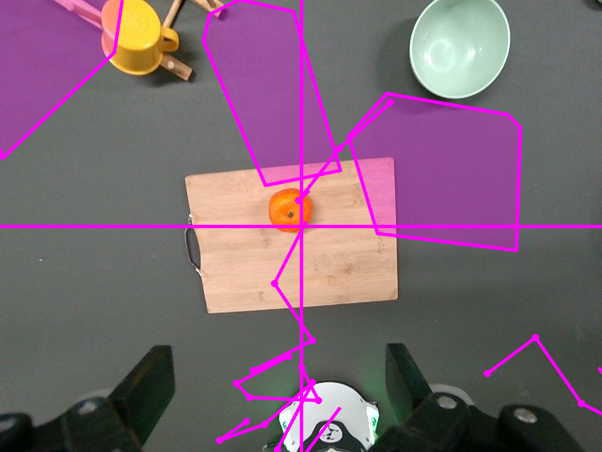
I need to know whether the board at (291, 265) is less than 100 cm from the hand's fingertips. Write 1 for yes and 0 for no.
1

